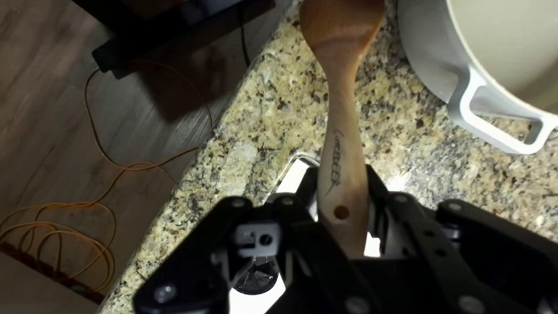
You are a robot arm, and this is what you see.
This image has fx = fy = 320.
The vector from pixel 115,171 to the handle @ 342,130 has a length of 117 cm.
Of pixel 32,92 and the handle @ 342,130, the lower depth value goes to the handle @ 342,130.
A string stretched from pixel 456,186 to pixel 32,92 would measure 133 cm.
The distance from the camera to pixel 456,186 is 36 cm.
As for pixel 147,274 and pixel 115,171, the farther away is pixel 115,171.
